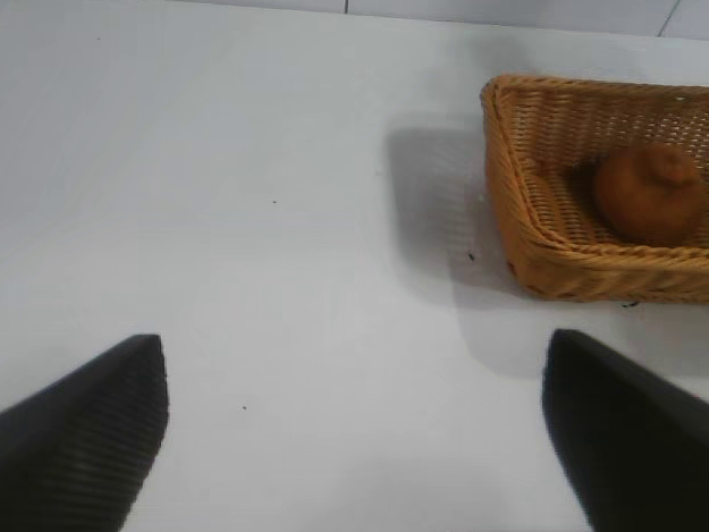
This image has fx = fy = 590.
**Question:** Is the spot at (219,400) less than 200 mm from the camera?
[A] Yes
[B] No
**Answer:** B

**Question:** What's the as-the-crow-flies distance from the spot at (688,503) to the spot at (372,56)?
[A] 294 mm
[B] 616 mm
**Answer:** B

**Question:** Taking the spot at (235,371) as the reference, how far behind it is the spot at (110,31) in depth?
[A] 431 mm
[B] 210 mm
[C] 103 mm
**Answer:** B

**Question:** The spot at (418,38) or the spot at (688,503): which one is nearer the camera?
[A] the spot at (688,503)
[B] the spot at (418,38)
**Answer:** A

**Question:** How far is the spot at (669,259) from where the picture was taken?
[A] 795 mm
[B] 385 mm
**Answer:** B

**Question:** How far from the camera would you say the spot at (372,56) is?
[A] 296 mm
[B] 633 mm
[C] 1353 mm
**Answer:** B

